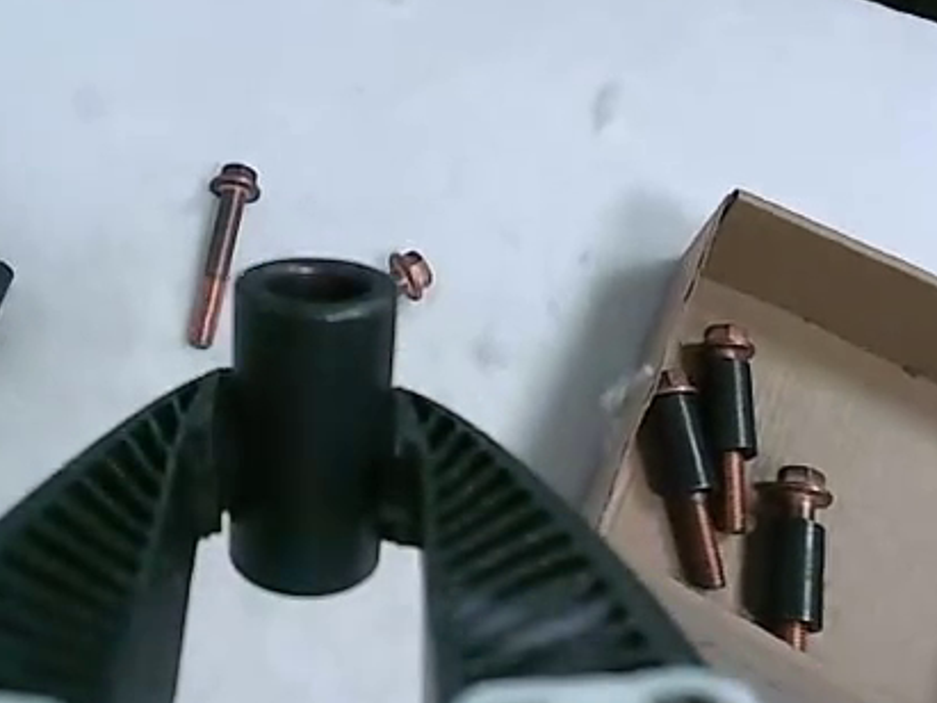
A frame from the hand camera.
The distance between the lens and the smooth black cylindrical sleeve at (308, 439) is 12 centimetres.
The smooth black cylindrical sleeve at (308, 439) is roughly 2 centimetres across.
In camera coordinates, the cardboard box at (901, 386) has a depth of 39 centimetres.
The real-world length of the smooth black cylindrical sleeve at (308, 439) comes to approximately 4 centimetres.
